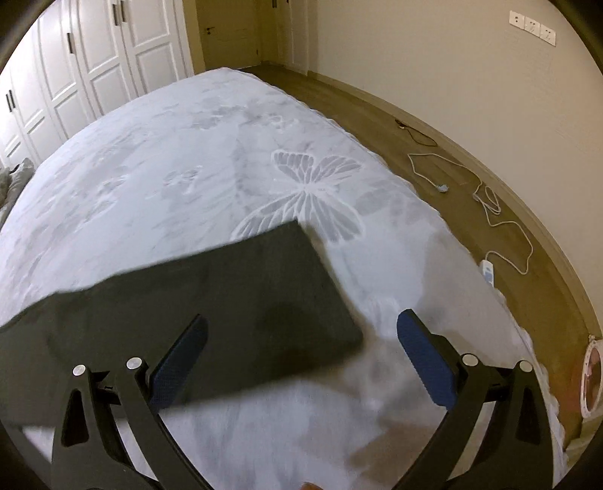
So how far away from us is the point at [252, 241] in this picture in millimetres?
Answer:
173 mm
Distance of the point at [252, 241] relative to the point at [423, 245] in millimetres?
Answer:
137 mm
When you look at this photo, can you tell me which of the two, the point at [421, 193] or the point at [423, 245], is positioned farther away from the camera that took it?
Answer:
the point at [421, 193]
